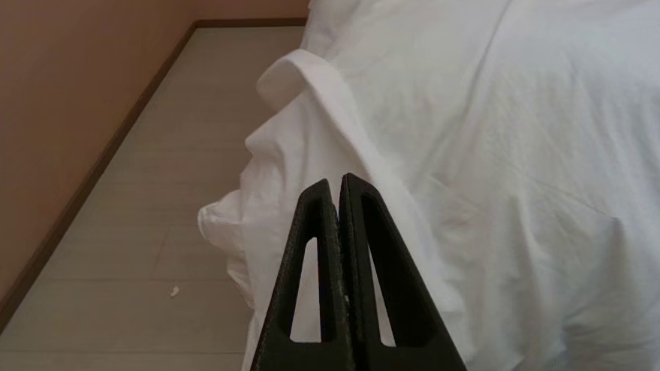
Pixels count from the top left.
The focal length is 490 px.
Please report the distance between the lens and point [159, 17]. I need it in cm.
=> 204.2 cm
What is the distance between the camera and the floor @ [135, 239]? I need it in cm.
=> 116.5 cm
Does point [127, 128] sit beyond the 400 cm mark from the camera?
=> no
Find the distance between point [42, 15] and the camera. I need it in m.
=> 1.136 m
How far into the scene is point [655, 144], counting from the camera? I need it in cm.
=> 52.3 cm
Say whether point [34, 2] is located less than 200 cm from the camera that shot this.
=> yes
